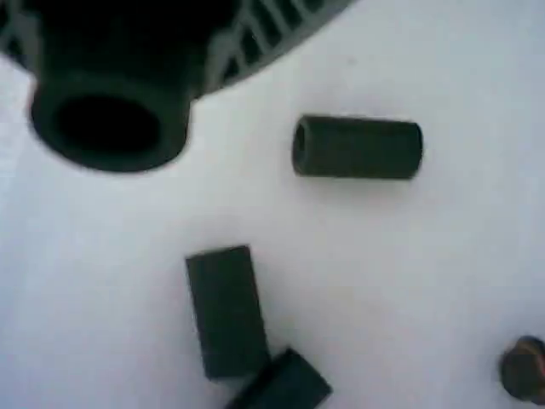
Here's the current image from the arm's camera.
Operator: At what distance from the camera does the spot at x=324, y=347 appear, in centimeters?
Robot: ~25.1 centimeters.
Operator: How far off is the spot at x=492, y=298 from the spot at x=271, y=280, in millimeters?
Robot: ~141 millimeters.
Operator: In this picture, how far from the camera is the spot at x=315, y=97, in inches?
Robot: ~9.8 inches.
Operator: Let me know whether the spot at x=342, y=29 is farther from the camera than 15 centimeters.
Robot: Yes.
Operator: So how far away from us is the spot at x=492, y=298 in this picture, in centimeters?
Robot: ~24.4 centimeters.
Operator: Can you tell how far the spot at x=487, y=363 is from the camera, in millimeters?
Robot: ~244 millimeters.
